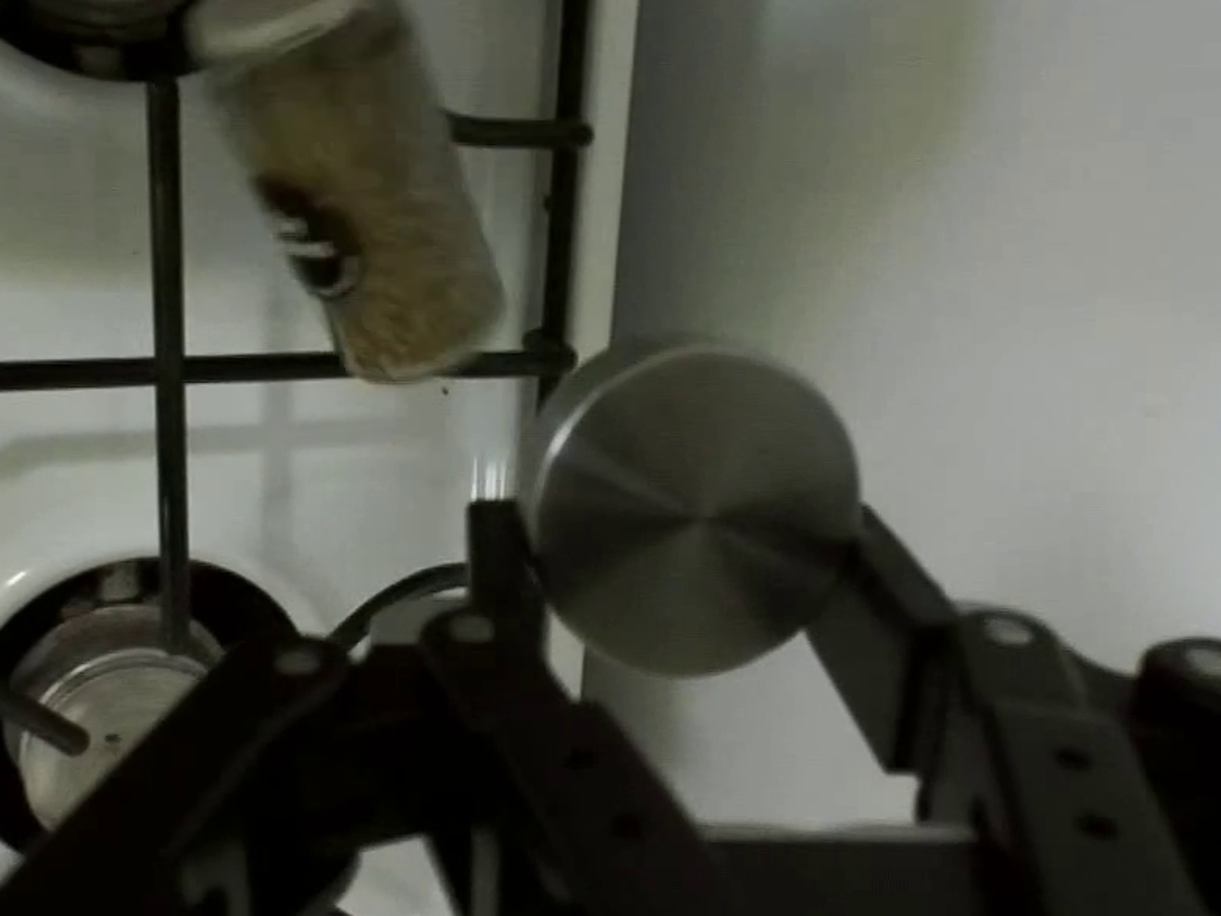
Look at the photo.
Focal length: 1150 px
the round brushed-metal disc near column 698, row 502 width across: 1.7 in
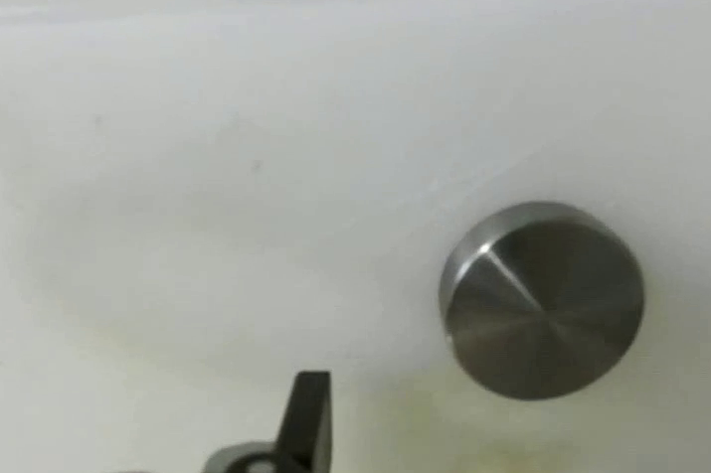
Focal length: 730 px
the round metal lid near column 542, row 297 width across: 1.8 in
